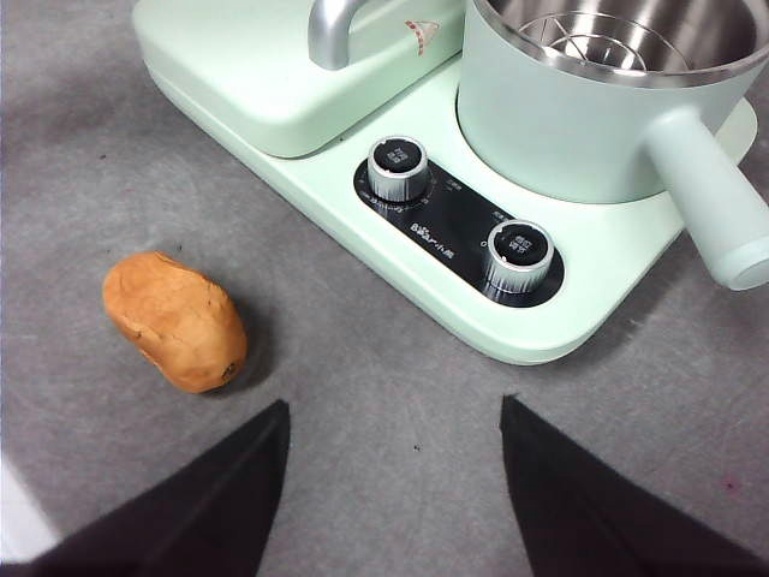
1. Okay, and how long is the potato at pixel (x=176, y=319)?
8.9cm
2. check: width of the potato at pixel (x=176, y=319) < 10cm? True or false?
True
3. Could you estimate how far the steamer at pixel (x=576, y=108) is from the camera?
25.5cm
